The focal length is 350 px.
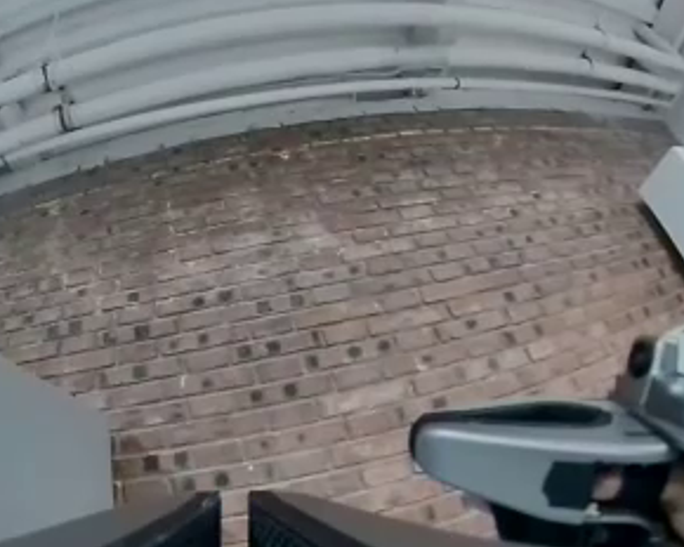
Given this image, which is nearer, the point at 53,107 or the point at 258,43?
the point at 53,107

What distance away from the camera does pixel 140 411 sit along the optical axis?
2.372 ft

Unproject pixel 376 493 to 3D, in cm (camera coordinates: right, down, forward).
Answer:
(10.0, 48.7, 73.1)

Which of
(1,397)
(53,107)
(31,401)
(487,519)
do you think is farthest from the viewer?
(53,107)

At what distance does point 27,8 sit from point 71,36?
215 mm

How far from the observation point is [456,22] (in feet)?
4.12

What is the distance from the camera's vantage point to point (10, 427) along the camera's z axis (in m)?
0.31

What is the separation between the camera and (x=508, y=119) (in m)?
1.67

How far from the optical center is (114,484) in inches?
24.17

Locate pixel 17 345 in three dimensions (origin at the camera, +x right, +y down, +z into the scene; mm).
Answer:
(-927, 197, 732)

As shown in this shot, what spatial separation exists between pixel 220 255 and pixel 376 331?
19.49 inches

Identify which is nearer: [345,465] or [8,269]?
[345,465]

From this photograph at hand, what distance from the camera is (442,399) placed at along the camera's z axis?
881 mm

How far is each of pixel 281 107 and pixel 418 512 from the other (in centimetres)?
148.7

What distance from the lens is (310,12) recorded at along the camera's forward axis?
1.07 m

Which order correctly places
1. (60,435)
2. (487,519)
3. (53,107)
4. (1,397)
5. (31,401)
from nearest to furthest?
(1,397) → (31,401) → (60,435) → (487,519) → (53,107)

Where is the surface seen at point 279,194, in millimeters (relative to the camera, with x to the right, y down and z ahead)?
(-200, -268, 1178)

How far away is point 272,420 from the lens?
779mm

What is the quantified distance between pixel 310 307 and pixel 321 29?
3.079 feet

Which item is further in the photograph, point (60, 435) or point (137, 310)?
point (137, 310)

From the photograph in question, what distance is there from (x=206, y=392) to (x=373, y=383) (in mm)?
415

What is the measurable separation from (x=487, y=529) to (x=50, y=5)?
2162mm

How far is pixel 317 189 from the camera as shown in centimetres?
121.1
